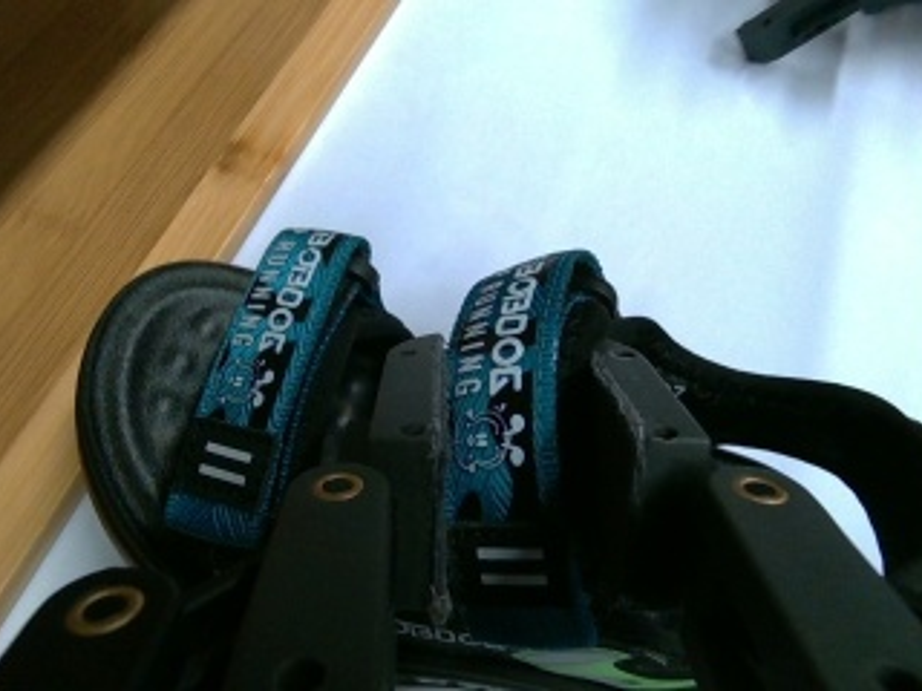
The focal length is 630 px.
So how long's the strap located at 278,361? Somewhere around 52 millimetres.
